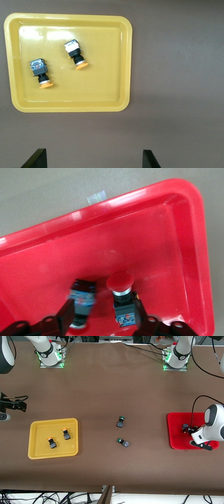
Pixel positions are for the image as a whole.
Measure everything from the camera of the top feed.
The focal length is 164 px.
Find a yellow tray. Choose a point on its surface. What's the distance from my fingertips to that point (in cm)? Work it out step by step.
Where the fingertips would meet: pixel (96, 153), depth: about 16.4 cm
Yellow tray: pixel (110, 77), depth: about 49.0 cm
Forward = object depth - fingertip depth = 49.0 - 16.4 = 32.6 cm
Right of the fingertips: about 2.1 cm
Down from the fingertips: about -11.0 cm
Total distance = sqrt(forward^2 + right^2 + down^2) = sqrt(32.6^2 + 2.1^2 + (-11.0)^2) = 34.5 cm
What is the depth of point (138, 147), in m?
0.541
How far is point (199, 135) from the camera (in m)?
0.550
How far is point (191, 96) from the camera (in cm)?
52.0
